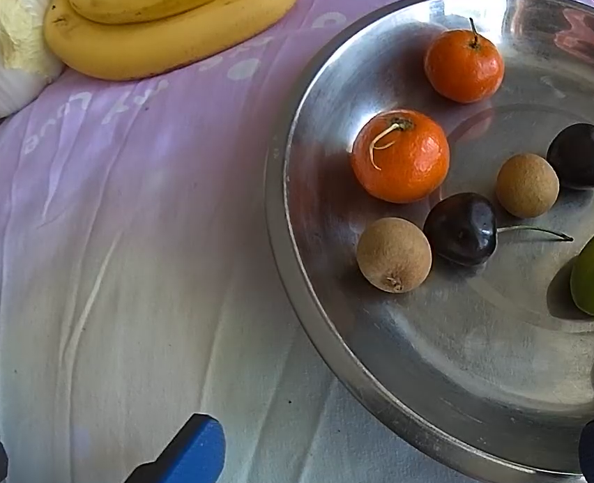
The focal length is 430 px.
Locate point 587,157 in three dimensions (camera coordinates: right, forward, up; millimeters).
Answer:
(124, 155, 41)

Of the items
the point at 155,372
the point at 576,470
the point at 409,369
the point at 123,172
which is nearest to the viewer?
the point at 576,470

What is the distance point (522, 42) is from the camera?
20.8cm

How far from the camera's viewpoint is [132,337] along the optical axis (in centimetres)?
18.3

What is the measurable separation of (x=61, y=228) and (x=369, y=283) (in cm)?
18.0

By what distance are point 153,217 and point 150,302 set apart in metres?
0.045

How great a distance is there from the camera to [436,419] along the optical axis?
12.0 cm

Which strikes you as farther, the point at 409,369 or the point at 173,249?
the point at 173,249

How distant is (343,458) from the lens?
0.143m

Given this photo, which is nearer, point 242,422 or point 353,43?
point 242,422

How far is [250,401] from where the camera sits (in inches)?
6.30

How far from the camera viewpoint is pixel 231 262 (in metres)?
0.189

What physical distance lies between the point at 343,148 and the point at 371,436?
12.6 cm

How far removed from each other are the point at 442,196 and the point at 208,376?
0.129 metres

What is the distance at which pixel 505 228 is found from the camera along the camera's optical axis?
0.549 feet

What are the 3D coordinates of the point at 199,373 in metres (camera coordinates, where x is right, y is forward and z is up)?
(-0.042, 0.169, -0.053)

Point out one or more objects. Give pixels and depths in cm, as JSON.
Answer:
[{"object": "tray", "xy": [315, 281], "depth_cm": 14.7}]

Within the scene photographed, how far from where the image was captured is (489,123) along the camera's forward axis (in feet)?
0.651
